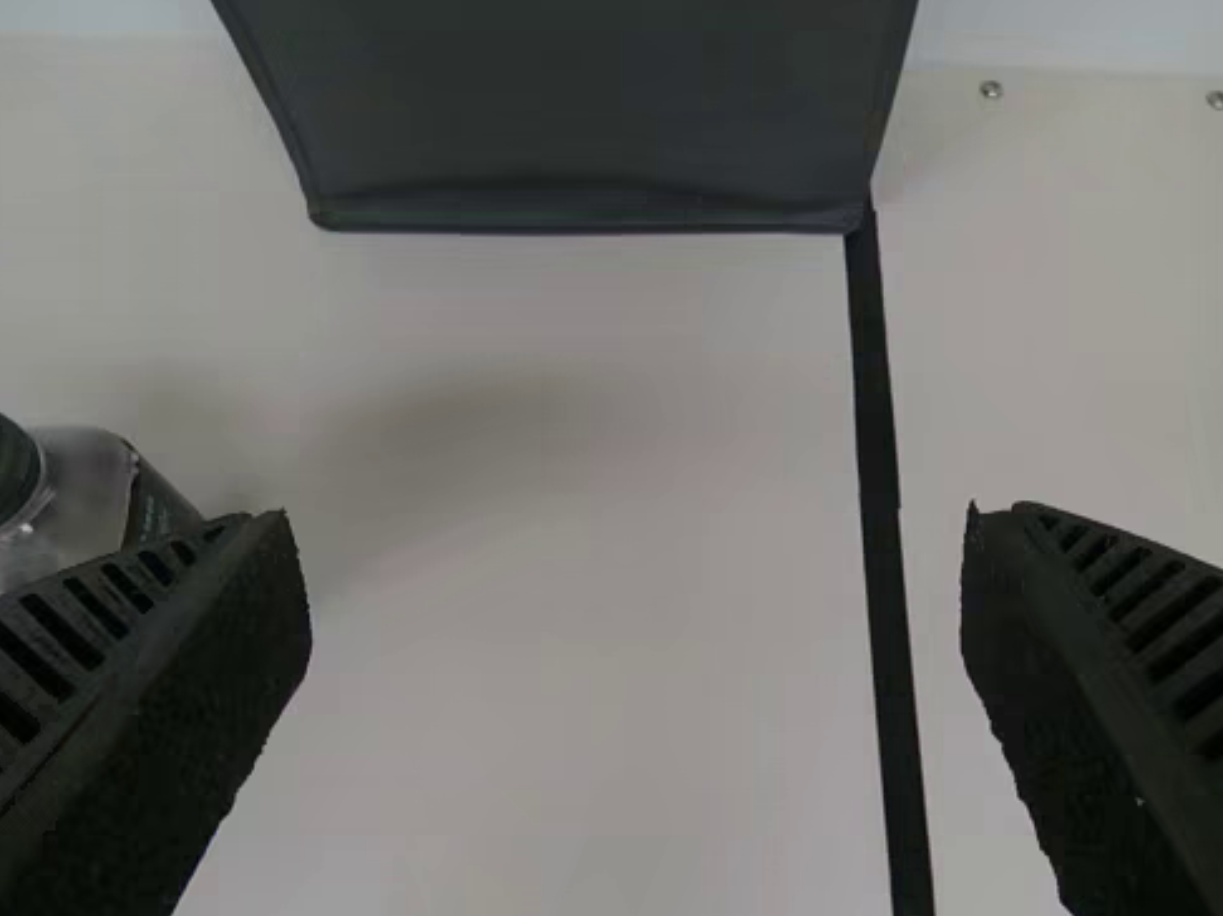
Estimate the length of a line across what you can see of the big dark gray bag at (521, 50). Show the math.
Physical size ~ 28.5 cm
Endpoints: (242, 50), (902, 50)
Size in the image = 902 - 242 = 660 px
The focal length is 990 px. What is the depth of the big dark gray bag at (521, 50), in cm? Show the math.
Depth = focal length * physical size / size in the image = 990 * 28.5 / 660 = 42.8 cm
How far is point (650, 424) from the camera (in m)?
0.485
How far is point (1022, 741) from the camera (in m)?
0.099
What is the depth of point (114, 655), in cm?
8.6
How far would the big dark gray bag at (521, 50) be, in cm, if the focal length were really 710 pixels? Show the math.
Depth = focal length * physical size / size in the image = 710 * 28.5 / 660 = 30.7 cm
